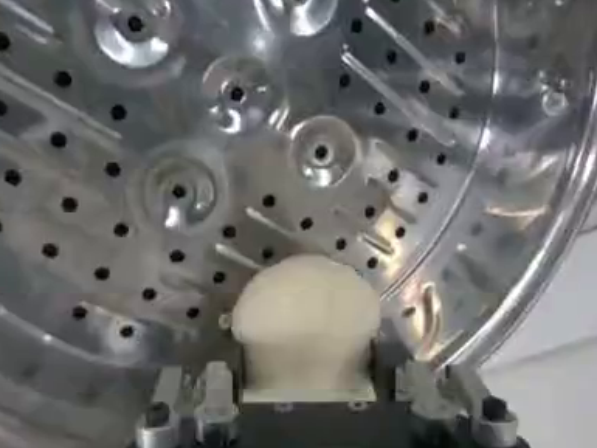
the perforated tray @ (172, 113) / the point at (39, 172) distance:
61mm
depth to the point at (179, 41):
212mm
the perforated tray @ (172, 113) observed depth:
220mm
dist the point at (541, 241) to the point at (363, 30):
127mm
